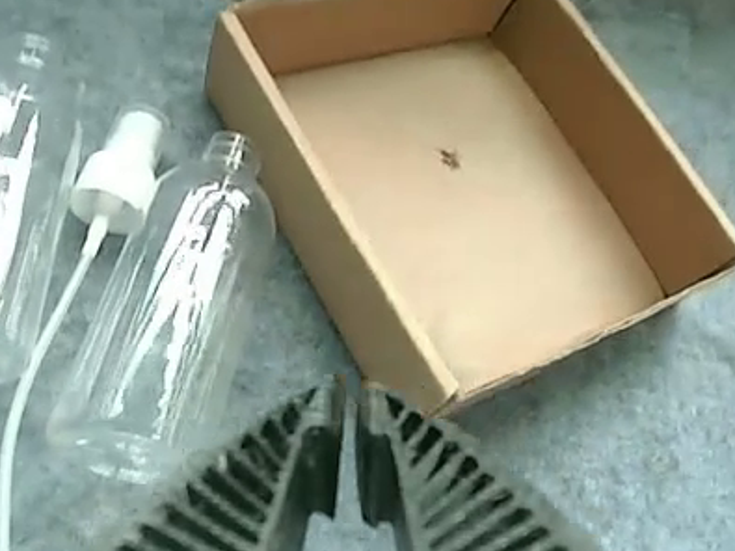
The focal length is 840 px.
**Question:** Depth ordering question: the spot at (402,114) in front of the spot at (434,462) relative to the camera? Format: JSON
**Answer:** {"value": false}

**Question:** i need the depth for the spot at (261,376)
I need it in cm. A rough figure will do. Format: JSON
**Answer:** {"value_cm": 27}

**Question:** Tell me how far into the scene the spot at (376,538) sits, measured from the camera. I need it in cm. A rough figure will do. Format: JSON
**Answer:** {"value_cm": 26}

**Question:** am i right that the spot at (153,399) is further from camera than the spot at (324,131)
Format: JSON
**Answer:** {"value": false}

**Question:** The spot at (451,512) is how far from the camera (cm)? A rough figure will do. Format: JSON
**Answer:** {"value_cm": 10}

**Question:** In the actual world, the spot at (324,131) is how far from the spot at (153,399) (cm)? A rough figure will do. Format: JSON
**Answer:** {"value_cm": 13}

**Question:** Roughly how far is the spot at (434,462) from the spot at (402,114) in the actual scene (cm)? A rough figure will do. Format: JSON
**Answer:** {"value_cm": 25}

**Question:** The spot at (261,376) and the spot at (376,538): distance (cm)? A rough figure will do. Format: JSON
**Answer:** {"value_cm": 6}

